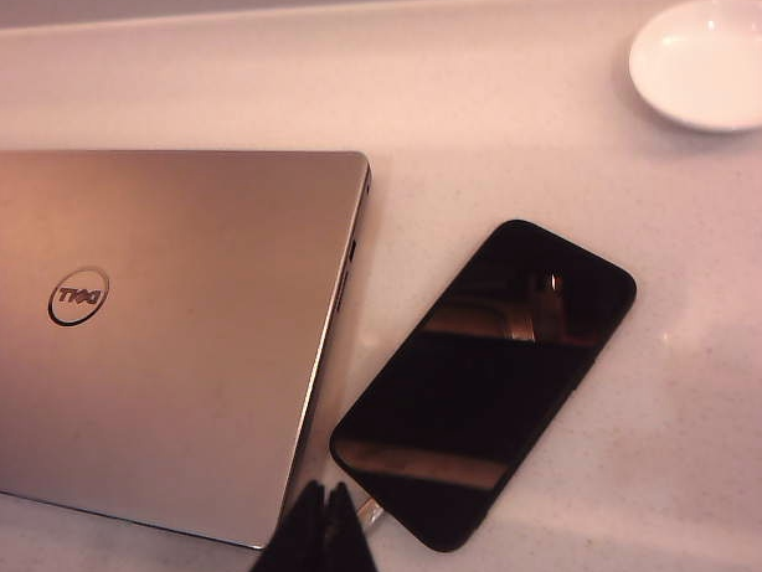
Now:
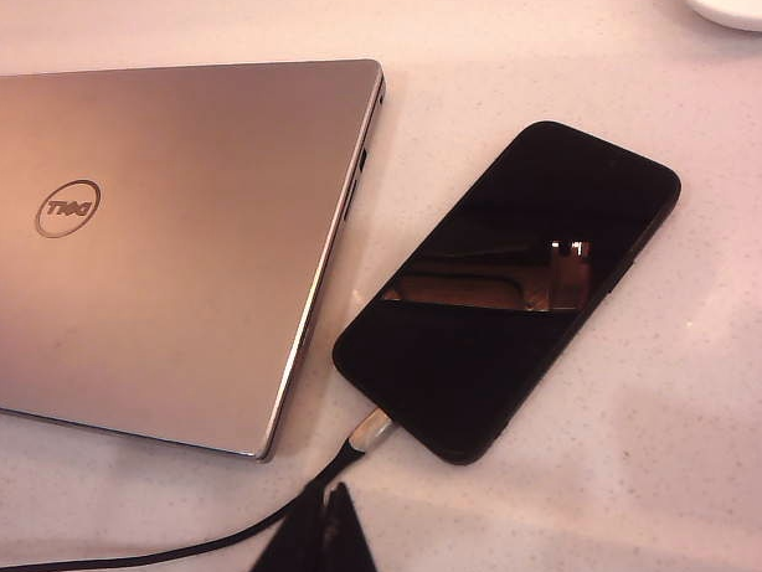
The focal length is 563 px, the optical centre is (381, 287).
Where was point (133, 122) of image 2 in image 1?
[135, 207]
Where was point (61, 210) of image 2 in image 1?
[72, 297]
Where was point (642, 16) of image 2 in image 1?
[606, 108]
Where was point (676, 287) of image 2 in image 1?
[633, 382]
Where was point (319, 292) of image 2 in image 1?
[316, 385]
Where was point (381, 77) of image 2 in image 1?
[367, 168]
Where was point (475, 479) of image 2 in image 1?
[460, 565]
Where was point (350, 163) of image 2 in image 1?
[341, 259]
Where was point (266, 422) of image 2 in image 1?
[272, 516]
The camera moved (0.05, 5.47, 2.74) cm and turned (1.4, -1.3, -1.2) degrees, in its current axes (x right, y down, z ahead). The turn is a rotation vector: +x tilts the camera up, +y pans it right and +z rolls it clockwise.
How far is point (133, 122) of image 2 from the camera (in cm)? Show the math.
Same point in image 1: (135, 207)
Lens distortion: small
With the camera's turn undone = (135, 207) rotated by (-1.4, 1.3, 1.2) degrees = (152, 217)
Shift in y = 217 − 122 = 95 px
Pixels from centre = 217 − 287 = -70 px
Depth = (focal length × move down − pixels from centre × move ahead) / shift = (563 × 5.47 − (-70) × 2.74) / 95 = (3079.61 − (-191.8)) / 95 = 3271.41 / 95 = 34.4 cm
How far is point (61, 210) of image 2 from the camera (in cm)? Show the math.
Same point in image 1: (72, 297)
Lens distortion: small
With the camera's turn undone = (72, 297) rotated by (-1.4, 1.3, 1.2) degrees = (88, 304)
Shift in y = 304 − 210 = 94 px
Pixels from centre = 304 − 287 = 17 px
Depth = (focal length × move down − pixels from centre × move ahead) / shift = (563 × 5.47 − 17 × 2.74) / 94 = (3079.61 − 46.58) / 94 = 3033.03 / 94 = 32.3 cm
